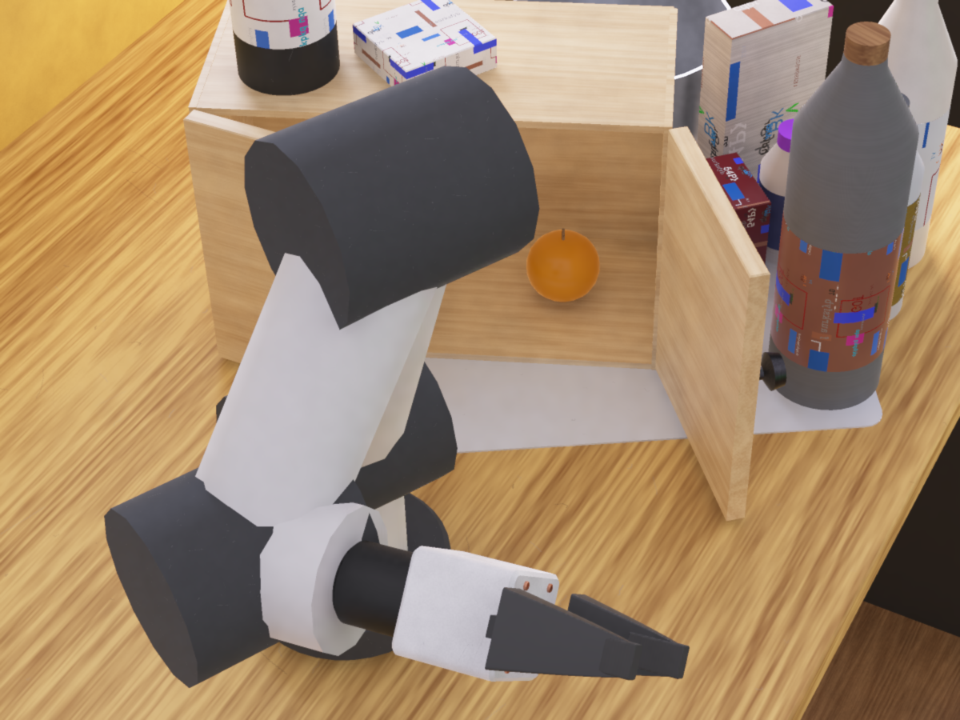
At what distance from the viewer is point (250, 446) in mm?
1035

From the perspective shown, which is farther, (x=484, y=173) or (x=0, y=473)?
(x=0, y=473)

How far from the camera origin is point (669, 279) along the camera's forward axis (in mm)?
1432

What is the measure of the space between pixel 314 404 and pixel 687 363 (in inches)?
18.35

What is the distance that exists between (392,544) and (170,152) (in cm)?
59.3

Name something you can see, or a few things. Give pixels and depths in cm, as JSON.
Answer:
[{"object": "box", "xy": [423, 41], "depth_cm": 140.5}]

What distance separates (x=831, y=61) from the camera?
80.04 inches

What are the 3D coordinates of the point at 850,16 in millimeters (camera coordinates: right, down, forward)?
(382, -354, 1988)

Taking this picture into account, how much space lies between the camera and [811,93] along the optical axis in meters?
1.637

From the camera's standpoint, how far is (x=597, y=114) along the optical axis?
137.8 centimetres

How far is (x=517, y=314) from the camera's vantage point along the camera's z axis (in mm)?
1566

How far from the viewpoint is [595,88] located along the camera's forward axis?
4.601 feet

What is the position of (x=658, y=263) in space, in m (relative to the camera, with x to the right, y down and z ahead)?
(0.134, -0.072, 1.449)

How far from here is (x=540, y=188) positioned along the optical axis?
1607 mm

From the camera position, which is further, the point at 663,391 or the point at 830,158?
the point at 663,391

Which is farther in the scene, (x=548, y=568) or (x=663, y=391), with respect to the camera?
(x=663, y=391)

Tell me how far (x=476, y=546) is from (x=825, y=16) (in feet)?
1.788

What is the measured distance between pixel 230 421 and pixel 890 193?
0.542 m
